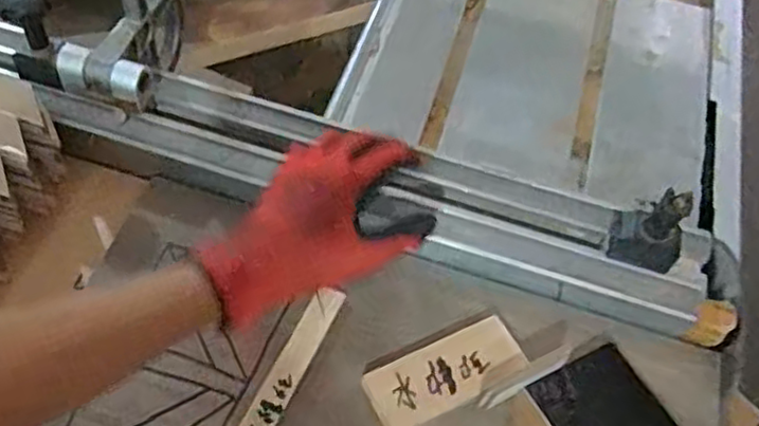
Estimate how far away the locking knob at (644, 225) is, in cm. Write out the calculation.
Edges: (671, 187), (648, 270)
Physical span ≈ 6.7 cm
Apparent span = √((671 - 648)² + (270 - 187)²) = 86 px
Focal length ≈ 710 px
Distance = focal length · physical span / apparent span = 710 · 6.7 / 86 = 55.3 cm
